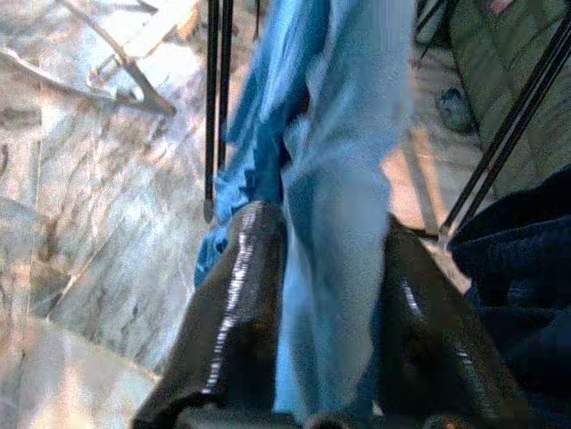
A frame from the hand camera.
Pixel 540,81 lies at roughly 62.1 cm from the camera.
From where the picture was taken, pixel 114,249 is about 80.2 cm away.
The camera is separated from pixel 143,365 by 70.6 cm.
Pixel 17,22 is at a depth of 104.6 cm.
